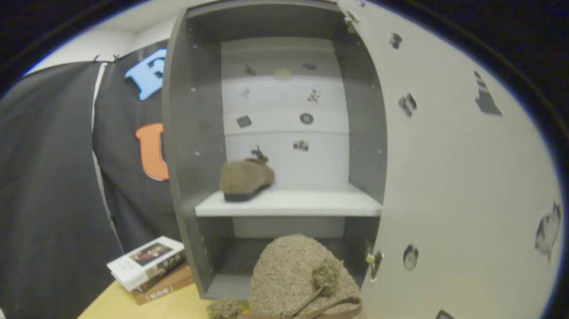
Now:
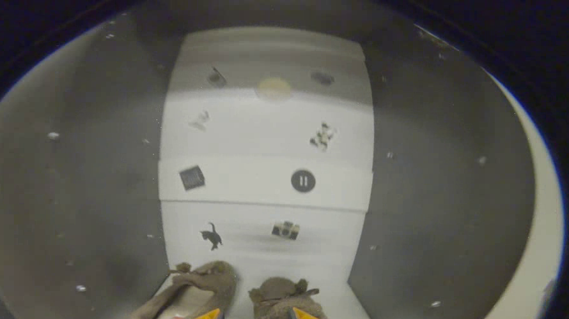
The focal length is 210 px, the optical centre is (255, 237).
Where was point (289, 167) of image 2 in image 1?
[297, 112]
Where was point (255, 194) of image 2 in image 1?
[281, 127]
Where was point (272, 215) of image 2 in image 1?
[292, 138]
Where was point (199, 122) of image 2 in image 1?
[244, 94]
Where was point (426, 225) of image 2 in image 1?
[367, 123]
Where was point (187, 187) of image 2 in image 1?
[241, 126]
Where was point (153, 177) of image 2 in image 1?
[222, 122]
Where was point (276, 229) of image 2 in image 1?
[295, 145]
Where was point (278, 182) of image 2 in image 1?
[292, 120]
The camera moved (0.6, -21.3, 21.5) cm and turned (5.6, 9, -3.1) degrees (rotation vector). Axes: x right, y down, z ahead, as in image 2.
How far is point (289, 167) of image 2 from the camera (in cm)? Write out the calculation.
Match in image 1: (297, 112)
Lens distortion: too large to triangulate
Depth ≈ 29.3 cm
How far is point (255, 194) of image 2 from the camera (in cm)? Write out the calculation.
Match in image 1: (281, 127)
Lens distortion: too large to triangulate
Depth ≈ 30.7 cm
